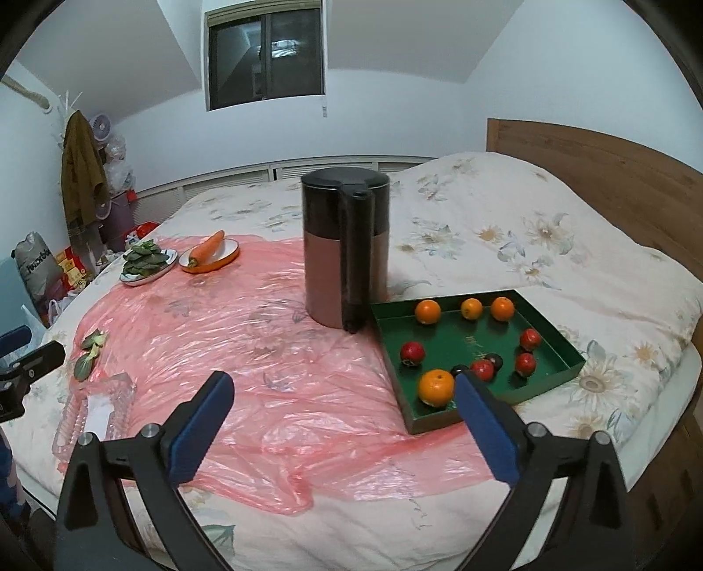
The distance between the lens and point [488, 89] is 1.4 m.
The distance between the lens and point [526, 352] is 0.4 m.
The distance between the lens and point [141, 228] is 1.7 m.
